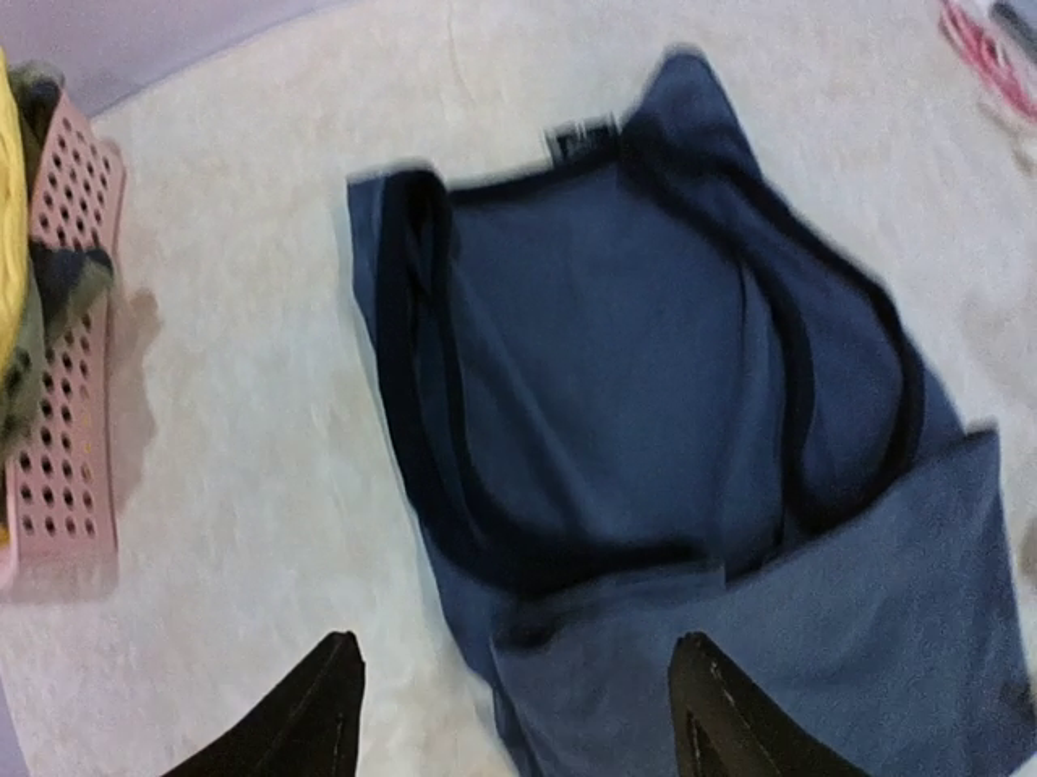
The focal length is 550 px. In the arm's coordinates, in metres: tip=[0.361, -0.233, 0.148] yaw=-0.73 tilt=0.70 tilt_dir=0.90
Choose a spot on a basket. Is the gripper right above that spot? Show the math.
Basket: pixel (59, 478)
Spot straight below the gripper: (531, 589)
Error right in the picture ~ -0.237 m
Error up in the picture ~ 0.034 m
Picture right, in the arm's axes = (cos(yaw), sin(yaw)) = (cos(-0.73), sin(-0.73)) = (0.745, -0.667)
Picture up, in the arm's axes = (-sin(yaw), cos(yaw)) = (0.667, 0.745)
Move = error right * picture right + error up * picture up = -0.237 * (0.745, -0.667) + 0.034 * (0.667, 0.745) = (-0.154, 0.183) m
Target = tip + move = (0.361, -0.233) + (-0.154, 0.183) = (0.207, -0.050) m
Distance to move = sqrt((-0.154)**2 + 0.183**2) = 0.239 m
Lined up (within 0.02 m)? 0.239 >= 0.02, so no
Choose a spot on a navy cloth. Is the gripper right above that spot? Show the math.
Navy cloth: pixel (671, 424)
Spot straight below the gripper: (531, 589)
Error right in the picture ~ 0.061 m
Error up in the picture ~ 0.070 m
Picture right, in the arm's axes = (cos(yaw), sin(yaw)) = (cos(-0.73), sin(-0.73)) = (0.745, -0.667)
Picture up, in the arm's axes = (-sin(yaw), cos(yaw)) = (0.667, 0.745)
Move = error right * picture right + error up * picture up = 0.061 * (0.745, -0.667) + 0.070 * (0.667, 0.745) = (0.092, 0.011) m
Target = tip + move = (0.361, -0.233) + (0.092, 0.011) = (0.453, -0.222) m
Distance to move = sqrt(0.092**2 + 0.011**2) = 0.093 m
Lined up (within 0.02 m)? 0.093 >= 0.02, so no
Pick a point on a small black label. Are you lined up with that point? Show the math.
Small black label: pixel (571, 141)
Spot straight below the gripper: (531, 589)
Error right in the picture ~ 0.023 m
Error up in the picture ~ 0.229 m
Picture right, in the arm's axes = (cos(yaw), sin(yaw)) = (cos(-0.73), sin(-0.73)) = (0.745, -0.667)
Picture up, in the arm's axes = (-sin(yaw), cos(yaw)) = (0.667, 0.745)
Move = error right * picture right + error up * picture up = 0.023 * (0.745, -0.667) + 0.229 * (0.667, 0.745) = (0.170, 0.155) m
Target = tip + move = (0.361, -0.233) + (0.170, 0.155) = (0.531, -0.078) m
Distance to move = sqrt(0.170**2 + 0.155**2) = 0.230 m
Lined up (within 0.02 m)? 0.230 >= 0.02, so no
